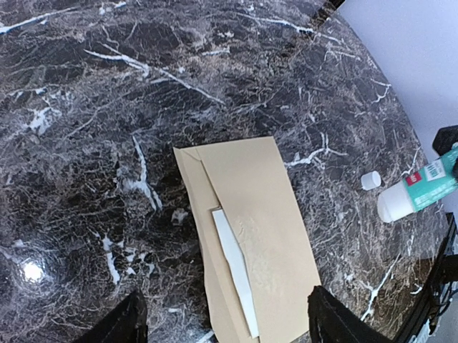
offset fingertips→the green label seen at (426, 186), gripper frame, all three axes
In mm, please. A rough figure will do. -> right by 116 millimetres, up by 35 millimetres and forward by 35 millimetres
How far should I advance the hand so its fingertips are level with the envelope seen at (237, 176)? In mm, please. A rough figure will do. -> 154 millimetres
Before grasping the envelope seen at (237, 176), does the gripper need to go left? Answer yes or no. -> no
